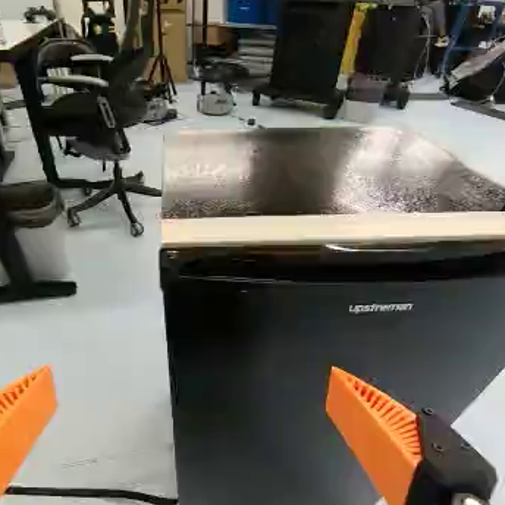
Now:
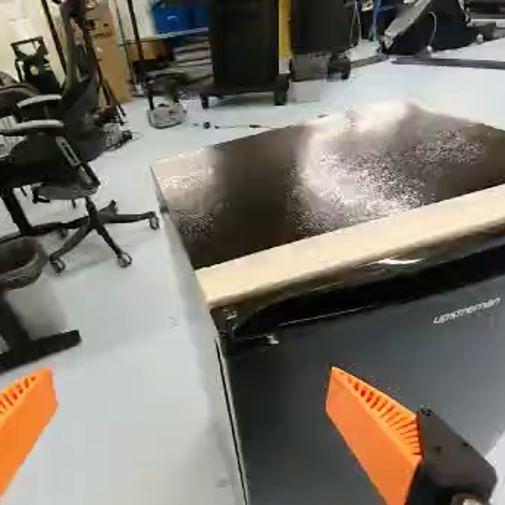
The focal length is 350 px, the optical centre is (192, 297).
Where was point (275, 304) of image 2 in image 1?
[218, 256]
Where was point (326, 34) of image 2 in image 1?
[392, 60]
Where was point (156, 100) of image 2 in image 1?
[209, 86]
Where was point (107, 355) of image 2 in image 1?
[97, 312]
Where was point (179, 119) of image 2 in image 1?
[227, 110]
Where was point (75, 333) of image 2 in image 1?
[72, 285]
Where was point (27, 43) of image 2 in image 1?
[97, 1]
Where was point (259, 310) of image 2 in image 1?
[202, 257]
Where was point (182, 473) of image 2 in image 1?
[135, 428]
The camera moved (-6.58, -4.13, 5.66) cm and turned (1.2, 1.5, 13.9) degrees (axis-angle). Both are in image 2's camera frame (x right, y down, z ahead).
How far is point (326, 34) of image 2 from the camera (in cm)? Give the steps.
In image 1: (392, 60)
Lens distortion: small
With the camera's turn undone = (392, 60) rotated by (-1.2, -1.5, -13.9) degrees = (317, 35)
Parallax in x = 317 - 326 = -9 px, too small to triangulate
Estimated depth ≈ 342.8 cm
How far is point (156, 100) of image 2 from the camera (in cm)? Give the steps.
In image 1: (209, 86)
Lens distortion: small
With the camera's turn undone = (209, 86) rotated by (-1.2, -1.5, -13.9) degrees = (150, 99)
Parallax in x = 150 - 156 = -6 px, too small to triangulate
Estimated depth ≈ 413.0 cm
